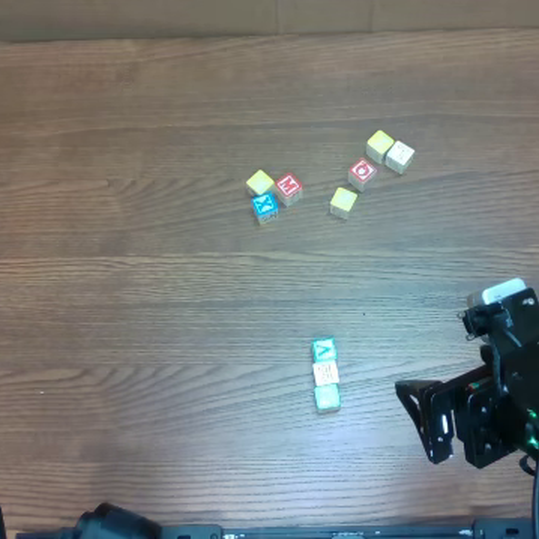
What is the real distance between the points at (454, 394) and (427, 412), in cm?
2.5
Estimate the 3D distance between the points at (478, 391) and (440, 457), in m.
0.07
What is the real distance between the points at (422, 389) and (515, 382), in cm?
11.5
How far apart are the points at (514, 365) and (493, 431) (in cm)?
11.0
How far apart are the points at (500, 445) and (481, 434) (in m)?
0.02
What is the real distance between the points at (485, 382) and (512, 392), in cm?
10.1
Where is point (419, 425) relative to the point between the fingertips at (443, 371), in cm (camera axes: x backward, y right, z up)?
5.4, -3.1, -3.7
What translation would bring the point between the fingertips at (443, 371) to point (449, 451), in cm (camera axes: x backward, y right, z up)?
7.6, -1.1, -5.2
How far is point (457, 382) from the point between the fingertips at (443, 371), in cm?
9.4
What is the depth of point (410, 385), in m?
0.57
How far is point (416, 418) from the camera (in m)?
0.57
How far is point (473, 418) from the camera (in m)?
0.51
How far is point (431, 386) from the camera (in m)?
0.53
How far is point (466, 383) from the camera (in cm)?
52.3
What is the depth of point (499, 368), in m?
0.54
